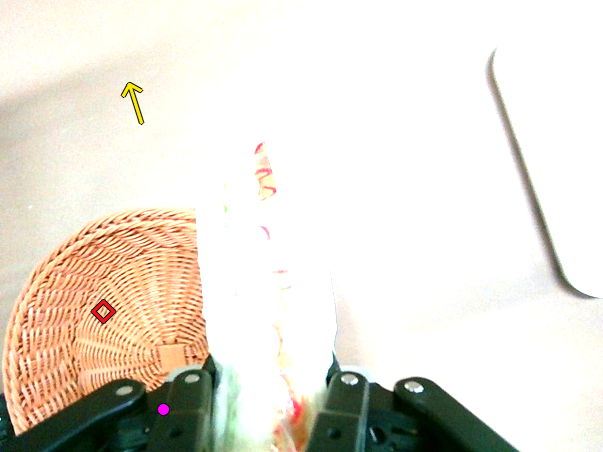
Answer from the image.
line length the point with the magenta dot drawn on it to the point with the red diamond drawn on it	30.9 centimeters
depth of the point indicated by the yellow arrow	37.7 centimeters
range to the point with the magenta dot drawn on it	9.9 centimeters
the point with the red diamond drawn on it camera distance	36.1 centimeters
